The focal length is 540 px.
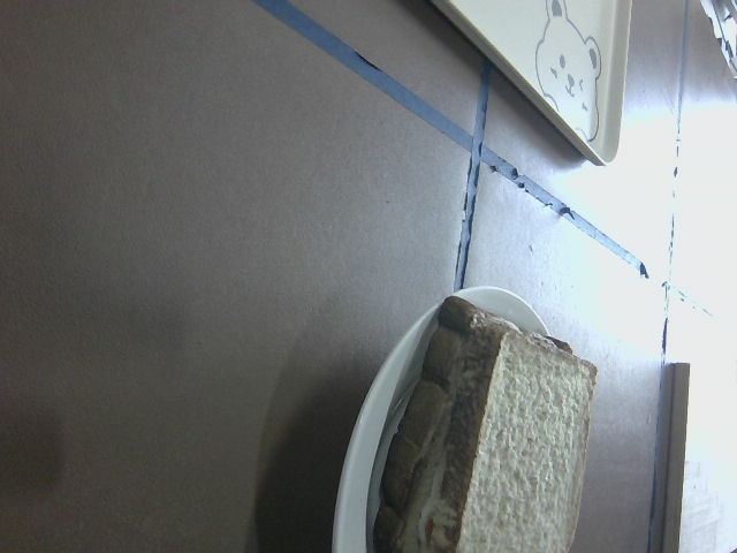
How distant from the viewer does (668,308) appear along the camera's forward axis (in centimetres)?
60.3

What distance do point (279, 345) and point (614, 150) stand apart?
36.5cm

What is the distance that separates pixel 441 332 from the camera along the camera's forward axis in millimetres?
241

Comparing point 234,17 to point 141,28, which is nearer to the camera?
point 141,28

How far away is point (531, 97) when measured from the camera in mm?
357

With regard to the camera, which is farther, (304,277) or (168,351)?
(304,277)

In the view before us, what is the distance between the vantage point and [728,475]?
77.2cm

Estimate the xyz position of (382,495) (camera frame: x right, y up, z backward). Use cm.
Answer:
(0.6, -9.2, -22.8)

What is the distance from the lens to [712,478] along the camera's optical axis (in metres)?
0.700

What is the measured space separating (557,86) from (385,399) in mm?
298

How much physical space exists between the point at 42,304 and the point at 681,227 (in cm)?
67.6

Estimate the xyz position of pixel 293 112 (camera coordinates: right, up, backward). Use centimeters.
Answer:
(-3.3, 7.2, -22.9)

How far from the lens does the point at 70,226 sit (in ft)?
0.549

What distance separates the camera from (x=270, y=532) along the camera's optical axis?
0.219 m

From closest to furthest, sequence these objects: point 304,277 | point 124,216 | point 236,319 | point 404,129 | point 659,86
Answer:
point 124,216
point 236,319
point 304,277
point 404,129
point 659,86

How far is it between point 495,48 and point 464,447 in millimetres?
230

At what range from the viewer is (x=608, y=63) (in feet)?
1.561

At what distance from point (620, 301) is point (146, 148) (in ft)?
1.467

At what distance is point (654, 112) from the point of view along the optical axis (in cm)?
57.1

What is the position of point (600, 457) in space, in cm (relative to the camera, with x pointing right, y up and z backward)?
(20.1, -15.5, -46.5)

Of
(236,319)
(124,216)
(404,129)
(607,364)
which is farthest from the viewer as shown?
(607,364)

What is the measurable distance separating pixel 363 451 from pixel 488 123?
0.729 feet

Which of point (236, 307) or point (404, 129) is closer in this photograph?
point (236, 307)
